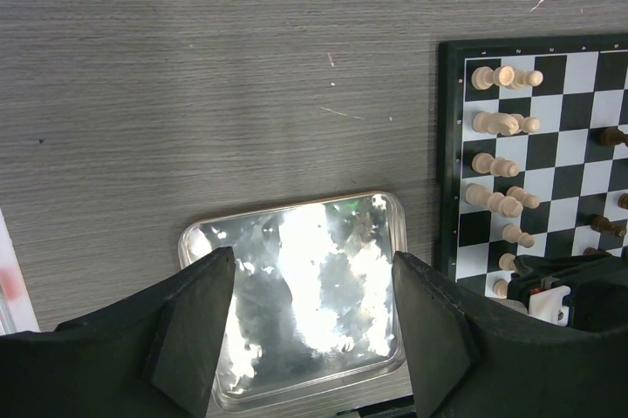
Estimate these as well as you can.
### Which direction, left or right, would a camera pan that heads away from the board at (604, 89)?
left

### To keep the part of the board at (604, 89) in view, which half of the photo should you cover, the left or right?
left

